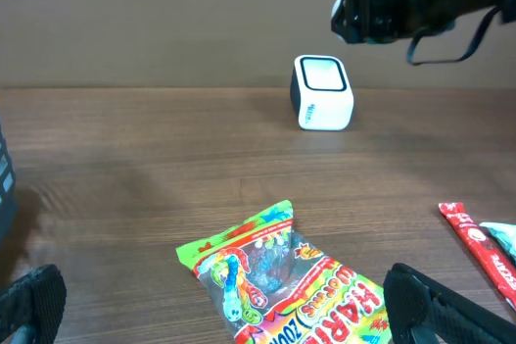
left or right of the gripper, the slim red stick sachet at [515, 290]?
Going by the photo, right.
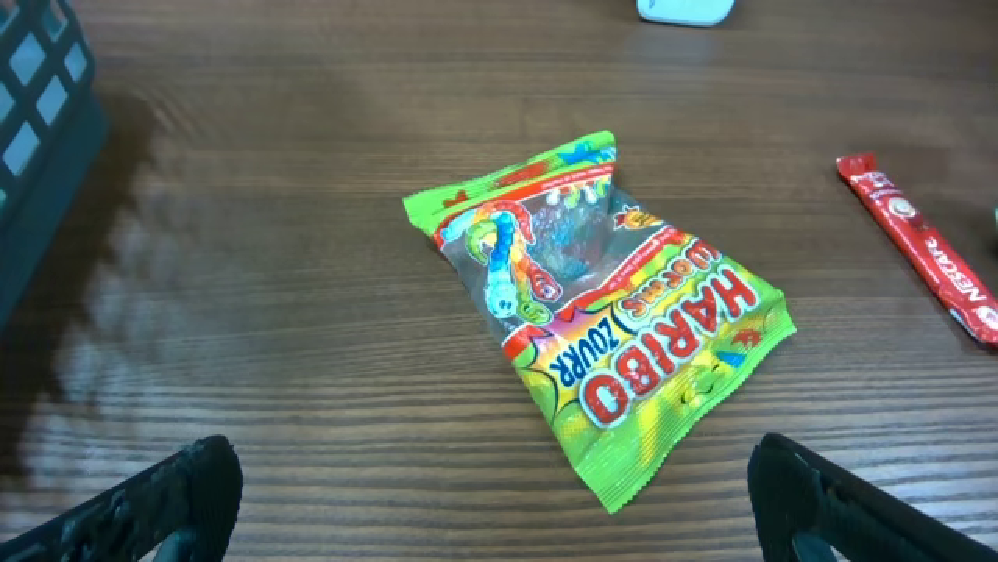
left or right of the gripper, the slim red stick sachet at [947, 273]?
Going by the photo, right.
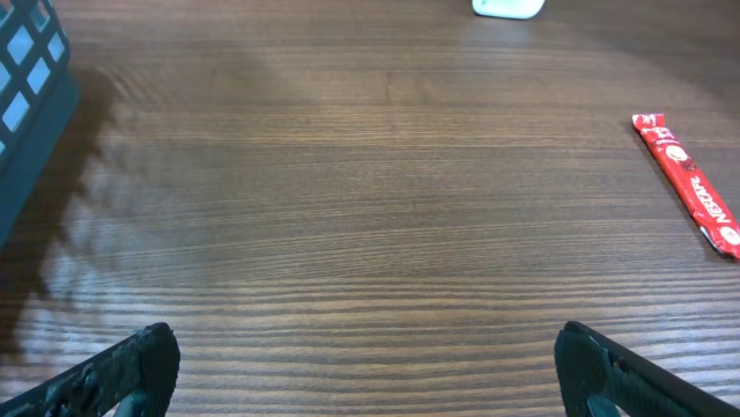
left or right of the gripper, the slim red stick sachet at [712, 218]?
Going by the photo, right.
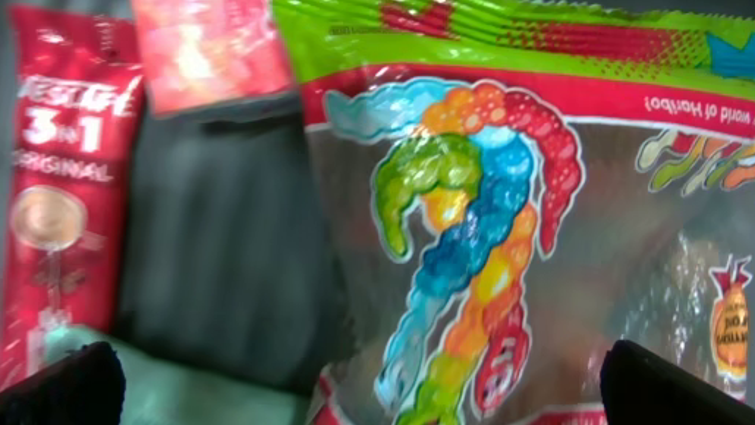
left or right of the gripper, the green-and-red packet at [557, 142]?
Going by the photo, right.
